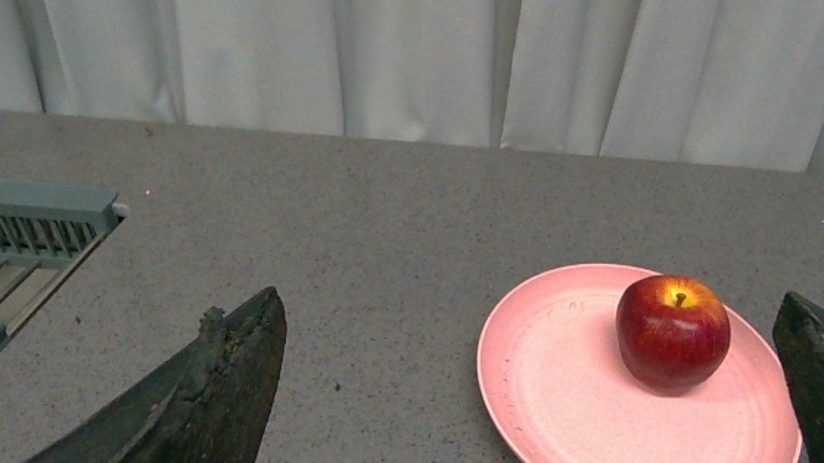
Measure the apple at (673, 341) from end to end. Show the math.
Actual span ≈ 8.2 cm
Edges: (673, 276), (673, 392)
Span in the image = 392 - 276 = 116 px
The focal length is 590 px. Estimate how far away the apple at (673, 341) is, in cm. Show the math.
Distance from the camera = focal length * actual span / span in the image = 590 * 8.2 / 116 = 41.7 cm
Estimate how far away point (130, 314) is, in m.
0.47
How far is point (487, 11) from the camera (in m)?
0.65
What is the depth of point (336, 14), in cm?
67.4
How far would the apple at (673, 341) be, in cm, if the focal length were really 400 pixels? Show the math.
Distance from the camera = focal length * actual span / span in the image = 400 * 8.2 / 116 = 28.3 cm
